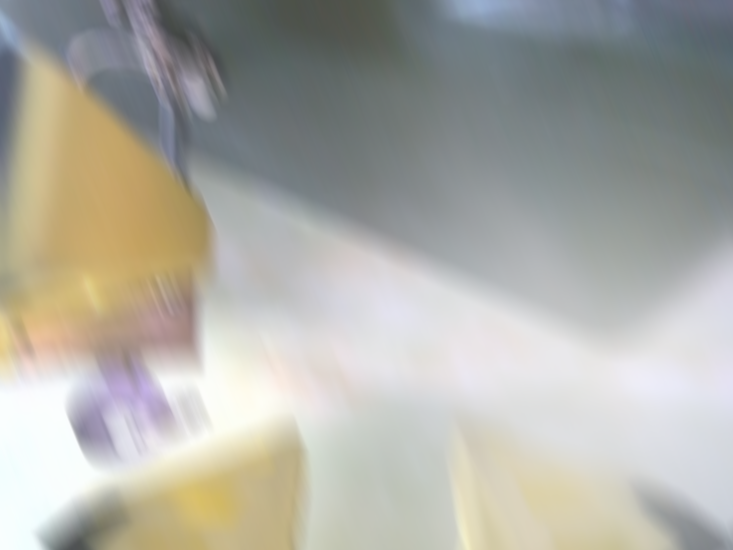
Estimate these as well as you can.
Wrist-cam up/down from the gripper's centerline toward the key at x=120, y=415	up
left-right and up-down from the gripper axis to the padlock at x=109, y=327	0.05 m left, 0.03 m up
